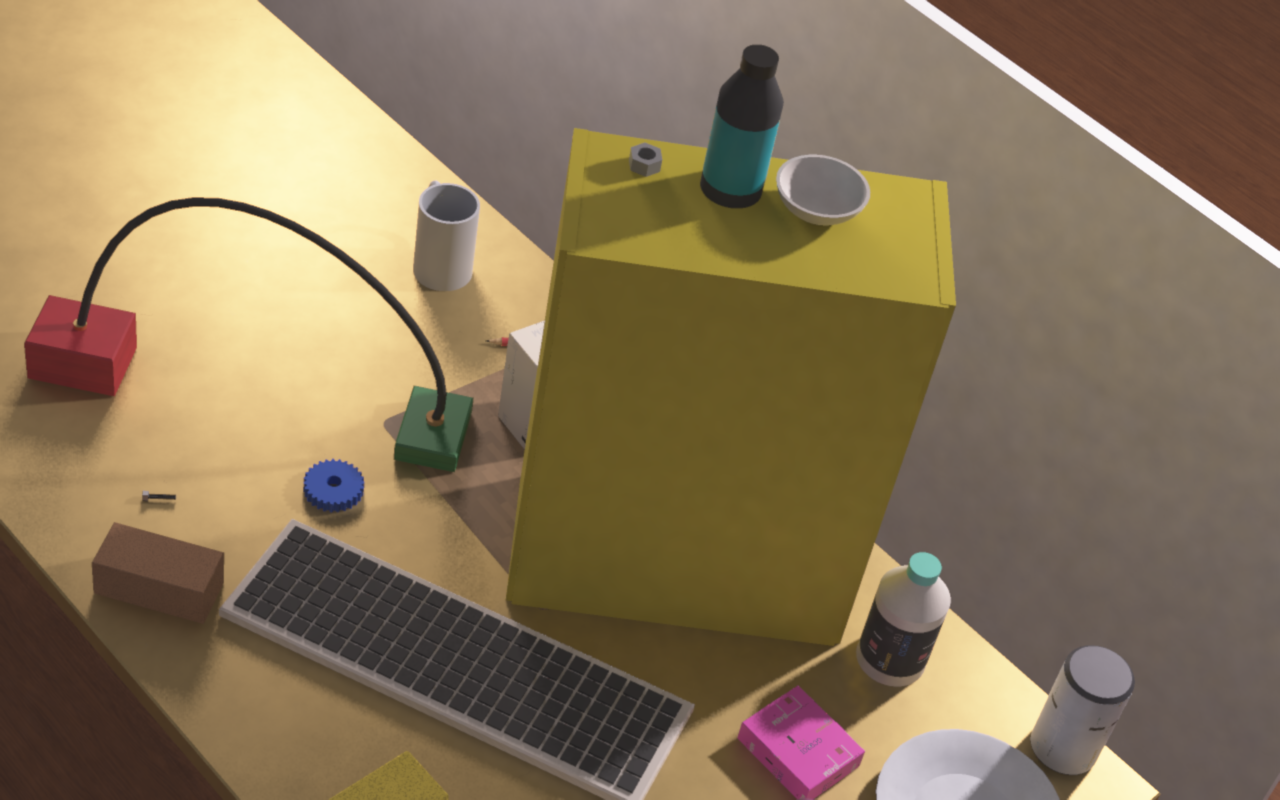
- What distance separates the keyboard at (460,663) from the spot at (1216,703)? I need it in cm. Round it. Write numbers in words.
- ninety-three centimetres
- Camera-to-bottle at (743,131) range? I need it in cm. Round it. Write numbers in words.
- one hundred seventy-five centimetres
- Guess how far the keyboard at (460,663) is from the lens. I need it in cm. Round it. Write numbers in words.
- one hundred ninety-nine centimetres
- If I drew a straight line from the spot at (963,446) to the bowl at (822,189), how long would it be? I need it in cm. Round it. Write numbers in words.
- eighty centimetres
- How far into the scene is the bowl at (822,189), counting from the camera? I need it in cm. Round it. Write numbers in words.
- one hundred eighty-three centimetres
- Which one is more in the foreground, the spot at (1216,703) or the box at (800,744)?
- the box at (800,744)
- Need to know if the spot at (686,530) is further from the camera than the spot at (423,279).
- no
